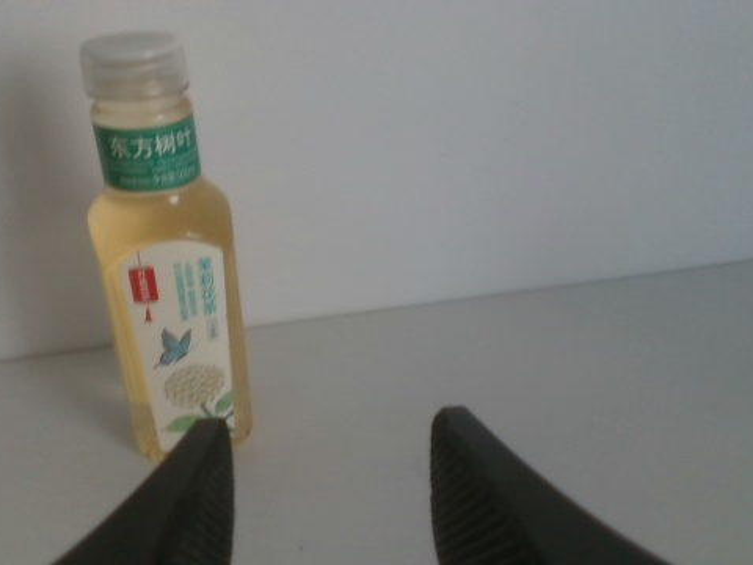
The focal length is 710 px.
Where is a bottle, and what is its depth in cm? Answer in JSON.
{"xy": [160, 214], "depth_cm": 31.5}
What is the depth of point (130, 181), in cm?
30.8
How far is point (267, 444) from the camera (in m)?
0.387
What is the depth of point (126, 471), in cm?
37.2
